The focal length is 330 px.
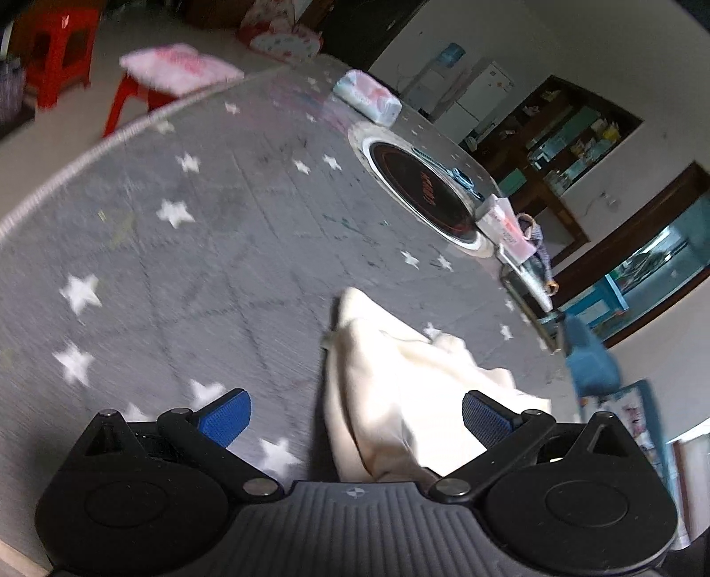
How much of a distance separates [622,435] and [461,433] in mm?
167

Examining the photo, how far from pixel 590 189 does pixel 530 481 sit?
330.8 centimetres

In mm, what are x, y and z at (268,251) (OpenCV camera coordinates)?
(-64, -44, 230)

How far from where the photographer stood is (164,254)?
177 mm

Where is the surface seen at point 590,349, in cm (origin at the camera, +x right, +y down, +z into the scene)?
(106.3, 16.6, 122.0)

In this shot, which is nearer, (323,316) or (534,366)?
(323,316)

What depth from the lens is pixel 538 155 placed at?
11.590ft

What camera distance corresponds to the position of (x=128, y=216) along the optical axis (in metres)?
0.172

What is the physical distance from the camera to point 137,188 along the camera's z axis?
185 mm

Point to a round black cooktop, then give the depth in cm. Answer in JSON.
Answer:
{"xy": [422, 190], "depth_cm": 50.5}

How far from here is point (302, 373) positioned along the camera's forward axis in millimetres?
194

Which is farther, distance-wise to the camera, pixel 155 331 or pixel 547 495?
pixel 155 331

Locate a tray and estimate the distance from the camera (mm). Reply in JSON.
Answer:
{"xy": [526, 279], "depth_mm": 535}

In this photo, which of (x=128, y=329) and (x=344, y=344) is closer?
(x=128, y=329)

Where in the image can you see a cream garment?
[399,391]

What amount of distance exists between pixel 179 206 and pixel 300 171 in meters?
0.149

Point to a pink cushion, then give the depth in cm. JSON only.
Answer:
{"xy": [177, 66], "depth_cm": 57.4}

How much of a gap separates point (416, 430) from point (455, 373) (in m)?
0.064

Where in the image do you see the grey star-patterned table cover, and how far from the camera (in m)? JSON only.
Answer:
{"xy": [199, 266], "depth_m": 0.189}

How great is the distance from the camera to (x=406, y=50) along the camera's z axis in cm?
348.2

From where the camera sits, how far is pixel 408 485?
0.203 ft

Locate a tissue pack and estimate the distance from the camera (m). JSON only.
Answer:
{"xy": [368, 95], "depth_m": 0.529}

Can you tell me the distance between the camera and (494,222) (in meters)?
0.537
